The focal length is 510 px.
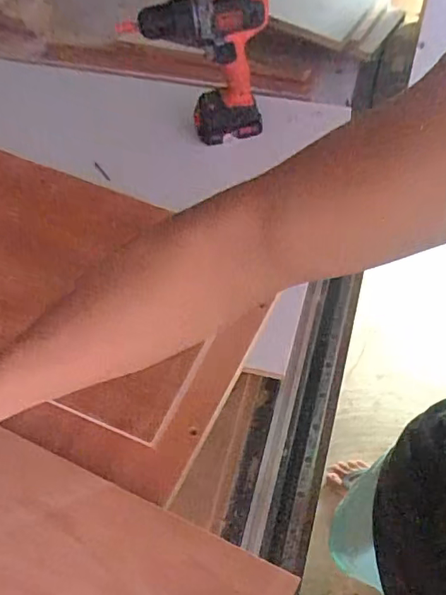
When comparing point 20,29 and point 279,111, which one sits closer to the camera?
point 279,111

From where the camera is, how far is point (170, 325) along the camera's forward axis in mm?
377

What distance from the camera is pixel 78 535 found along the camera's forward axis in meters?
0.467

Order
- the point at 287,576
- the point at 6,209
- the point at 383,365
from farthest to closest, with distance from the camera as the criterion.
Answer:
the point at 383,365 → the point at 6,209 → the point at 287,576

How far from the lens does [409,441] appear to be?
478 mm

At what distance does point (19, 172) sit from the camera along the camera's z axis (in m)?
0.751

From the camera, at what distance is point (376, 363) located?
1.432m

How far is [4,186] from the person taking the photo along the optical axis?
740 millimetres

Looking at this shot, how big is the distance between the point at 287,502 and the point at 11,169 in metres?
0.621

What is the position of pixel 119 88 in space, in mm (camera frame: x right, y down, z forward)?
(-210, -414, 1198)

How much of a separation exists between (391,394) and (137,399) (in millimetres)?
1061

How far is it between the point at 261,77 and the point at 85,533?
99.3 cm

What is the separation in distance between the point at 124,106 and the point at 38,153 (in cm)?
28.4

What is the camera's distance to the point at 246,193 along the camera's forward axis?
346 mm

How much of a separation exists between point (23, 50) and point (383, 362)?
49.35 inches

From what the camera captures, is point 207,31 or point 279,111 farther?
point 279,111

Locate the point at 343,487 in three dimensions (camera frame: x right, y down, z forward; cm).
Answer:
(32.4, 51.5, 125.5)

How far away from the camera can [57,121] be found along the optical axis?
1.308 metres

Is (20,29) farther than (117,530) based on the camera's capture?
Yes

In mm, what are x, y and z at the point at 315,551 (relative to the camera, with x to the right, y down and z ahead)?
(242, 666, 1193)

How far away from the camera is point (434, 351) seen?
1399mm

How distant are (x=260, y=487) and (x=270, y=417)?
0.109 meters

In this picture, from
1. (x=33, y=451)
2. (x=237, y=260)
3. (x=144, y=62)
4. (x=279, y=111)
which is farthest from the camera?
(x=144, y=62)
